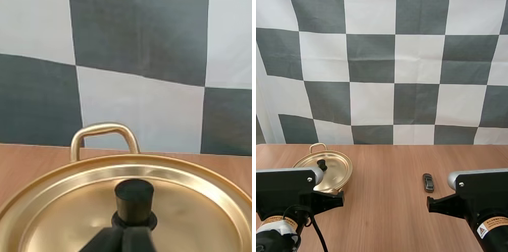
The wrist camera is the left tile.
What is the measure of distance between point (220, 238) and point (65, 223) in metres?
0.100

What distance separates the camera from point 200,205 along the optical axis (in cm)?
27.1

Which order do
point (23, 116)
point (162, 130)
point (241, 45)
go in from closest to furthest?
1. point (241, 45)
2. point (162, 130)
3. point (23, 116)

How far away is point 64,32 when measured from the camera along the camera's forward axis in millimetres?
477

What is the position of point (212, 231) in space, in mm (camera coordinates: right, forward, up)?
(55, 246, -67)

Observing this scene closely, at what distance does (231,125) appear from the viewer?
1.494 ft

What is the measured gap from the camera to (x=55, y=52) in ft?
1.620

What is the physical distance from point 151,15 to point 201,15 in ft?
0.179

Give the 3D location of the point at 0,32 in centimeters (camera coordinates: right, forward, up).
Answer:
(-15.2, 50.9, 11.5)

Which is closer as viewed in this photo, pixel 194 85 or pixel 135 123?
pixel 194 85

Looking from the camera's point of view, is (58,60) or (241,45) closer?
(241,45)

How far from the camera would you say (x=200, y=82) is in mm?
448

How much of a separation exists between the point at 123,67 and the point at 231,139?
15.1cm

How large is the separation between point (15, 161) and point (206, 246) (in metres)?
0.279

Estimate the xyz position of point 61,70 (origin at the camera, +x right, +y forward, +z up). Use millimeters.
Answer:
(-77, 502, 67)

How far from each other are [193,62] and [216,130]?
3.29 inches

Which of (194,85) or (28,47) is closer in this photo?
(194,85)

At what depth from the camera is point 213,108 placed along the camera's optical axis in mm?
454

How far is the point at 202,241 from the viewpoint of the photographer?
238 mm

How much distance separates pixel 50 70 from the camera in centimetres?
50.8

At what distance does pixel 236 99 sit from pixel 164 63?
0.091 meters

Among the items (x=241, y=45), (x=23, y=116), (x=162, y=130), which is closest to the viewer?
(x=241, y=45)

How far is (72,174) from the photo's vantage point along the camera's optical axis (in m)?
0.296
